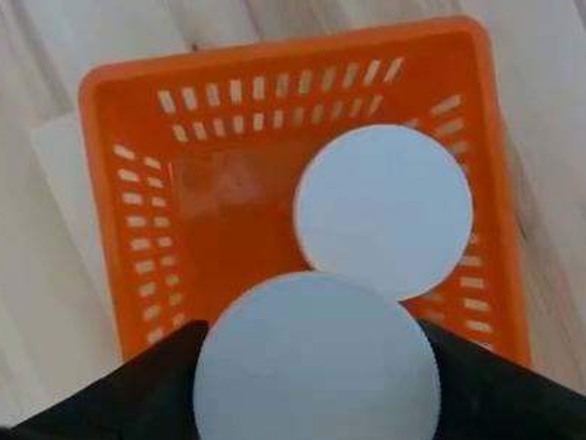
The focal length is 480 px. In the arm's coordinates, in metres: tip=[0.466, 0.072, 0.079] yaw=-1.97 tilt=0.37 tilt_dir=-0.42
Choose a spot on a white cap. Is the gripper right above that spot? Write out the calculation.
White cap: at (319, 394)
Spot straight below the gripper: (313, 342)
Gap right in the picture ~ -0.001 m
Gap up in the picture ~ -0.006 m
Picture right, in the arm's axes = (cos(yaw), sin(yaw)) = (cos(-1.97), sin(-1.97)) = (-0.389, -0.921)
Picture up, in the arm's axes = (-sin(yaw), cos(yaw)) = (0.921, -0.389)
Move = gap right * picture right + gap up * picture up = -0.001 * (-0.389, -0.921) + (-0.006) * (0.921, -0.389) = (-0.005, 0.003) m
New position = tip + move = (0.466, 0.072) + (-0.005, 0.003) = (0.461, 0.075) m
Length of the move = sqrt((-0.005)**2 + 0.003**2) = 0.006 m
Lined up (within 0.02 m)? 0.006 < 0.02, so yes
